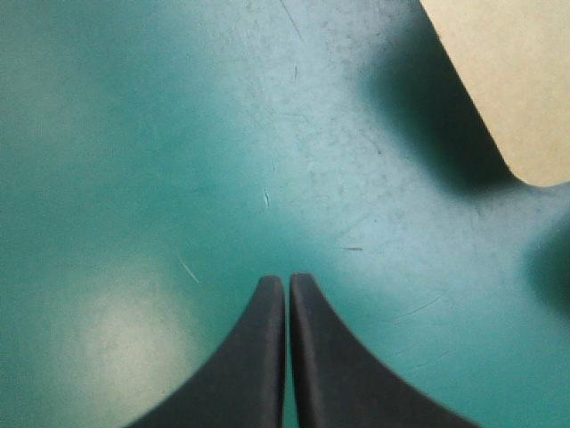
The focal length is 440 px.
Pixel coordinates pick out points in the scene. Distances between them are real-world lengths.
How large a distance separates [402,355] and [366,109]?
12.6 centimetres

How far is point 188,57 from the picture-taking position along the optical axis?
24.4 cm

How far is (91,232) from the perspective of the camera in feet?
0.765

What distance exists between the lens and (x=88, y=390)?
222 millimetres

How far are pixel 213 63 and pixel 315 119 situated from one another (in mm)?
64

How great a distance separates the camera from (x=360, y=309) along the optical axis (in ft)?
0.726

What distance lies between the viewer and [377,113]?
0.235 m

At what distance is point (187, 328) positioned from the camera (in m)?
0.224

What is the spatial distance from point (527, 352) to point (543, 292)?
0.098 ft

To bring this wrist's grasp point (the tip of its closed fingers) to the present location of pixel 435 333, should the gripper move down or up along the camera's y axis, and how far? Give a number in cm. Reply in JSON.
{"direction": "down", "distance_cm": 3.8}

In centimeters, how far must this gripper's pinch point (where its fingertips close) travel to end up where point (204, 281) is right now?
11.5

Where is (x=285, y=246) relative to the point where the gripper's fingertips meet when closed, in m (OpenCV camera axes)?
(0.001, -0.003, 0.107)

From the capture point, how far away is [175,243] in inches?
9.06

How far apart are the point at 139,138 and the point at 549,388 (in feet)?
0.790

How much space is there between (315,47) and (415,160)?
81 mm

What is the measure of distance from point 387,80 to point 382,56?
0.54 inches

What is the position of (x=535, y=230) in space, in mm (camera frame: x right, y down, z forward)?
(127, 19, 223)

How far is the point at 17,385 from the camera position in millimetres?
224

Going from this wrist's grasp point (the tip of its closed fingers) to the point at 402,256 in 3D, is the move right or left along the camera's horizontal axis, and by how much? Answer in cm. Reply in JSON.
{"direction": "right", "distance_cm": 6.0}

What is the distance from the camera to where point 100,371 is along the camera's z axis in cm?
22.3

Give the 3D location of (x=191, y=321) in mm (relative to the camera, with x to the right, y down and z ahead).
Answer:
(-46, 66, 224)

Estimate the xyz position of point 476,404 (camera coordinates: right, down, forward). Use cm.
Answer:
(9.3, 10.2, 21.3)
